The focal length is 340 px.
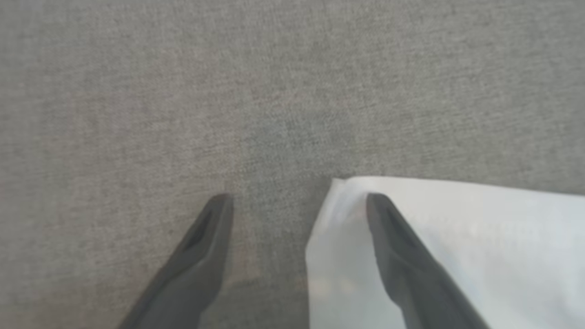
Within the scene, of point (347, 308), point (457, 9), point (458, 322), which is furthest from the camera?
point (457, 9)

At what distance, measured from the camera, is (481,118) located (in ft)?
0.330

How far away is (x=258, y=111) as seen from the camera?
0.103m

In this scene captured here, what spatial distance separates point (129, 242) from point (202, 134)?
0.120ft

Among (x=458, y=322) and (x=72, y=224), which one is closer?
(x=458, y=322)

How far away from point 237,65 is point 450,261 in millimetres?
85

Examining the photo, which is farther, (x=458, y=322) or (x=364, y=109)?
(x=364, y=109)

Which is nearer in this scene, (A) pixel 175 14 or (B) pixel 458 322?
(B) pixel 458 322

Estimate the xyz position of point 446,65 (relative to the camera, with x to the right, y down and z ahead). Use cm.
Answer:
(4.8, -3.1, 10.5)

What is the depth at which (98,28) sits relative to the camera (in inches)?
4.15

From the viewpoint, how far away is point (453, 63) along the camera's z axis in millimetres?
105

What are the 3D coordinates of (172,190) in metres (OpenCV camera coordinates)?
(-0.034, 0.008, 0.098)

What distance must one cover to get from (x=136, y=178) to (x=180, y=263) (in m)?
0.033

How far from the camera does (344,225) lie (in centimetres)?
9.1

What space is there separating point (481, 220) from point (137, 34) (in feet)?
0.378

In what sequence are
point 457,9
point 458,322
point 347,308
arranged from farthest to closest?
1. point 457,9
2. point 347,308
3. point 458,322

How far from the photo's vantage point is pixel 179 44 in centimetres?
10.5

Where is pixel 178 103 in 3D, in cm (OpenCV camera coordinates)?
(-3.3, -1.8, 10.2)

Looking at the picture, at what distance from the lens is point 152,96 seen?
4.01 inches

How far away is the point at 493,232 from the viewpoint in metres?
0.091

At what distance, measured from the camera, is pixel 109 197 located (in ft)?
0.317

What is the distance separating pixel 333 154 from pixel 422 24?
52 millimetres

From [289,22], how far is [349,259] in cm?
7.4
